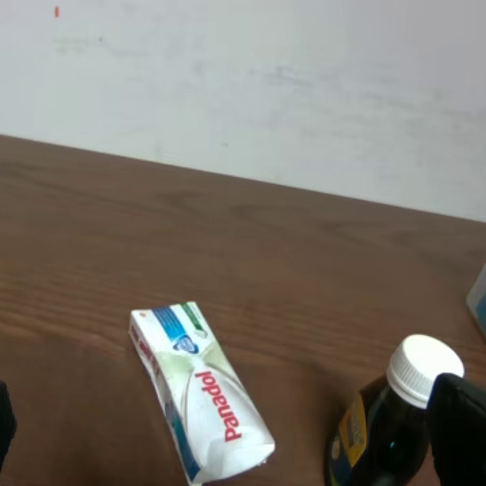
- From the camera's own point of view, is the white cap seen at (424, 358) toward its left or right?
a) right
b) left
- a)
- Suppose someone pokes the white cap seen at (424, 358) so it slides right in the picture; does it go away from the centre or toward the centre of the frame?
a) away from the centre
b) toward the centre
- a)
